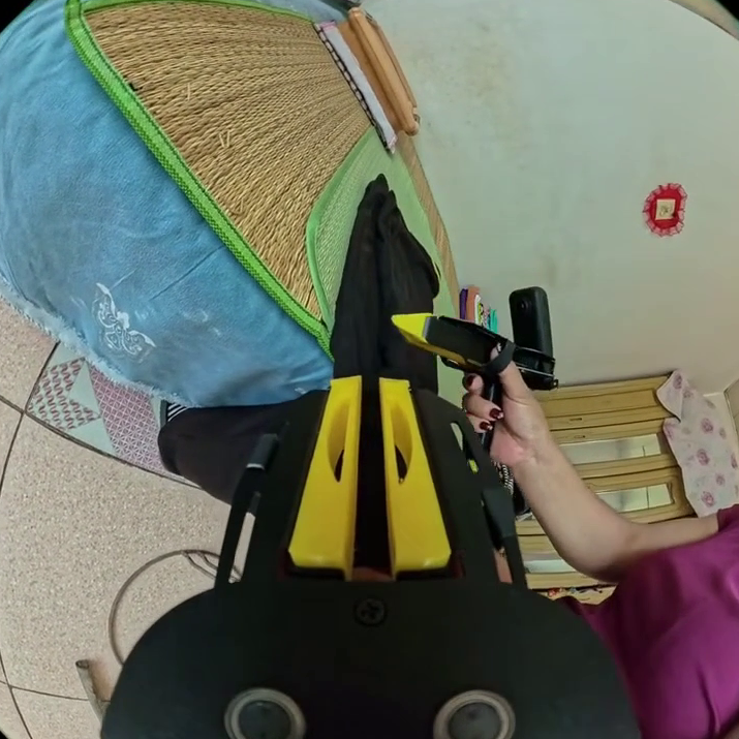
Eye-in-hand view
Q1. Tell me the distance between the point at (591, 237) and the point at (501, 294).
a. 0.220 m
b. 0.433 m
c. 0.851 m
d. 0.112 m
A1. c. 0.851 m

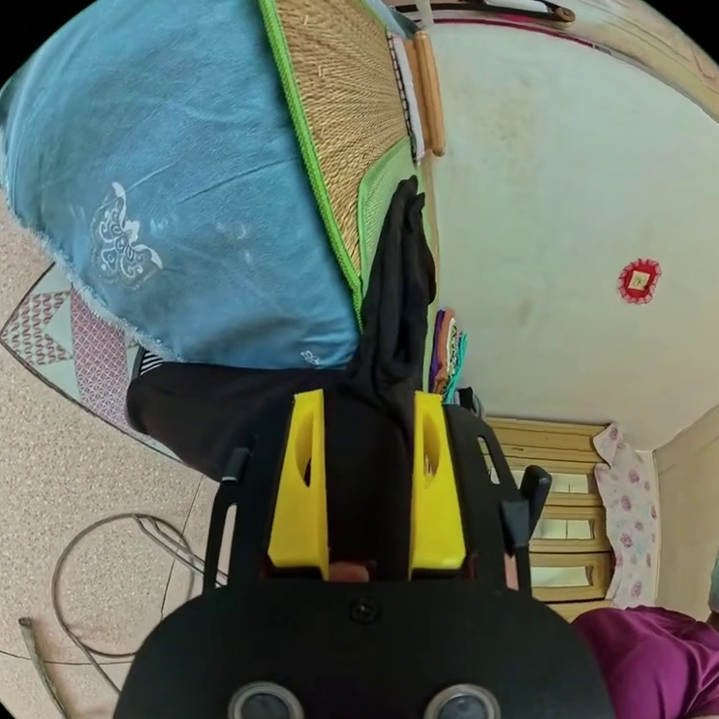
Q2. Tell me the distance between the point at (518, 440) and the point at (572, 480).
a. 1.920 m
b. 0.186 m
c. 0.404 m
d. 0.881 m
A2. d. 0.881 m

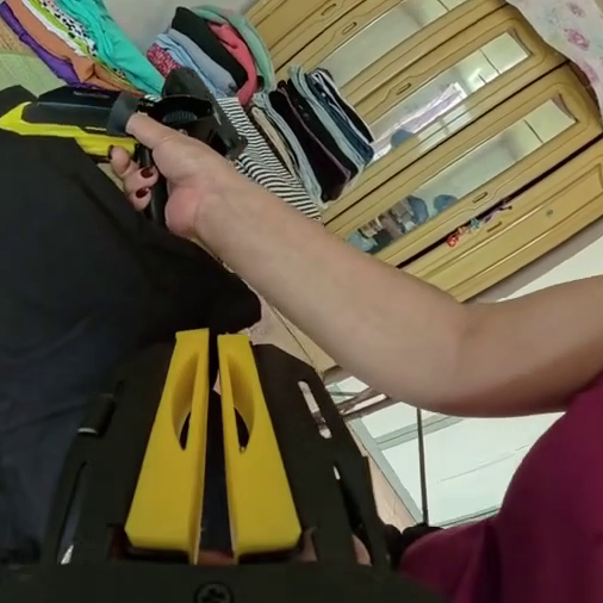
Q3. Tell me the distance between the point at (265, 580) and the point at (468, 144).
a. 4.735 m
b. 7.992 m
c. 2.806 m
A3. c. 2.806 m

